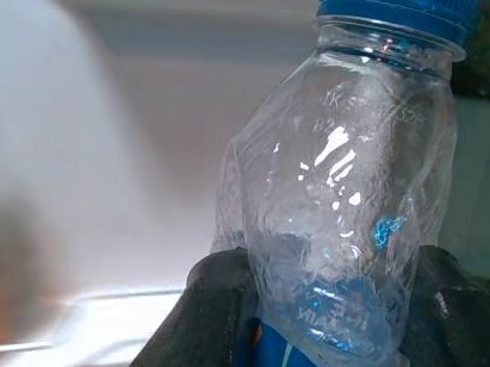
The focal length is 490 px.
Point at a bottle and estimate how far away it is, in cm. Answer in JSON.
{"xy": [334, 188], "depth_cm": 7.9}
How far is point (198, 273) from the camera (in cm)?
8.3
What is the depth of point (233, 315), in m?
0.072
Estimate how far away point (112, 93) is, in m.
0.244
